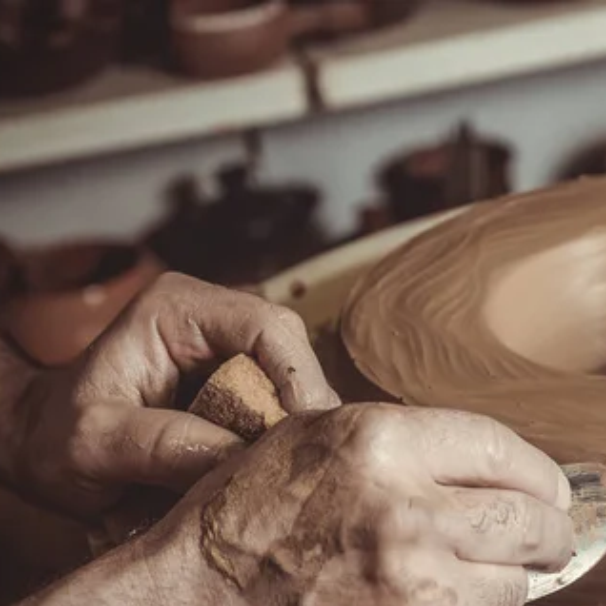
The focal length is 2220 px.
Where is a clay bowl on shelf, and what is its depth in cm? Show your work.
Pixel: (73, 296)
Endpoints: (12, 336), (145, 250)
Size in pixels = √((145 − 12)² + (336 − 250)²) = 158 px
Physical size ≈ 11.5 cm
Distance = focal length × physical size / size in pixels = 2220 × 11.5 / 158 = 161.6 cm
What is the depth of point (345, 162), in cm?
198.9
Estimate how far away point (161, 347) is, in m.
0.95
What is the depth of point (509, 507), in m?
0.82
